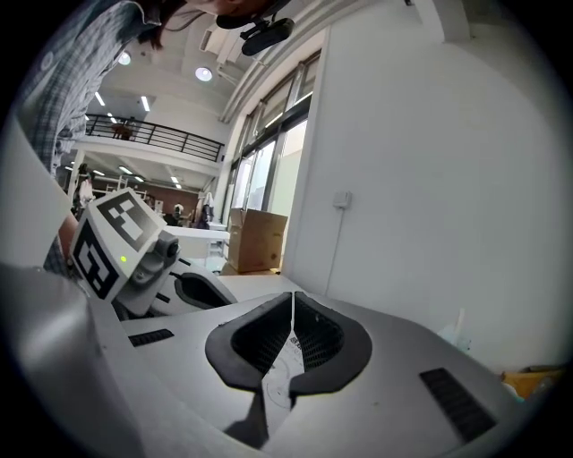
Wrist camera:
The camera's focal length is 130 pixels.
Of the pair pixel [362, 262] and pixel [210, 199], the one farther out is pixel [210, 199].
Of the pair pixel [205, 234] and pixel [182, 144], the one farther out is pixel [182, 144].
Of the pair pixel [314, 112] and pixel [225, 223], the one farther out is pixel [225, 223].
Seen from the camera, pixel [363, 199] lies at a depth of 0.57 m.
